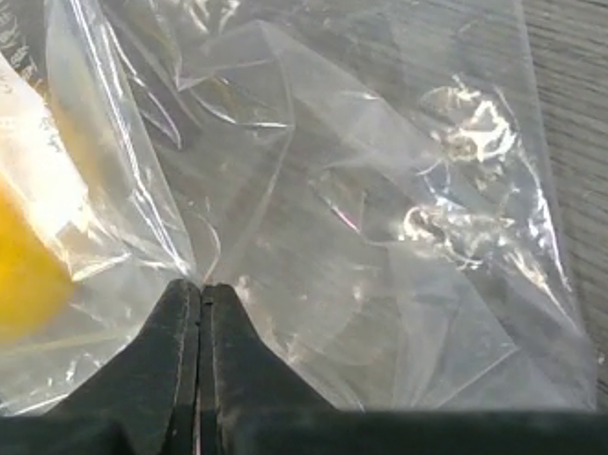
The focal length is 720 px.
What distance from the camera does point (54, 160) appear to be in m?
0.165

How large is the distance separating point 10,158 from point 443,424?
0.501ft

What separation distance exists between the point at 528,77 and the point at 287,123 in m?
0.067

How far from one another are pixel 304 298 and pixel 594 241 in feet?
0.250

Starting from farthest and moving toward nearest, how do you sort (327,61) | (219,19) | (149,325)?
1. (219,19)
2. (327,61)
3. (149,325)

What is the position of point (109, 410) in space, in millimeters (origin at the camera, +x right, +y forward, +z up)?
(-22, 80, -21)

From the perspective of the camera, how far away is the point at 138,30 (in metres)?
0.246

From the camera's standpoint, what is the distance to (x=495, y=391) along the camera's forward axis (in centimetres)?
17.6

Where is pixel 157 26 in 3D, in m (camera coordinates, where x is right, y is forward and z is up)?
(-0.050, 0.242, 0.069)

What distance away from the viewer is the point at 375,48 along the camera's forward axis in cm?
20.0

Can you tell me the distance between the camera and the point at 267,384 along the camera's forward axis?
0.091 m

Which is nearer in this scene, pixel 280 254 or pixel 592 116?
pixel 592 116

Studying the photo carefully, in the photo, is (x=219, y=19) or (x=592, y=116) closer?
(x=592, y=116)

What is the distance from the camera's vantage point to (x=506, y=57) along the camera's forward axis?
0.594 ft

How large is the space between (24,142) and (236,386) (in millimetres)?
103

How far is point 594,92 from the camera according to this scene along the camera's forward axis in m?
0.170

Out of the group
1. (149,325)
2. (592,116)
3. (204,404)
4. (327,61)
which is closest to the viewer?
(204,404)

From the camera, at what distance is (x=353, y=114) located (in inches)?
7.90

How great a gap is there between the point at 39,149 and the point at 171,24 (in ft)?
0.300

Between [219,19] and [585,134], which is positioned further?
[219,19]

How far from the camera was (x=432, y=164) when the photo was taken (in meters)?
0.187

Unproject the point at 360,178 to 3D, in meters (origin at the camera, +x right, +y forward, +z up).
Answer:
(0.015, 0.197, 0.013)
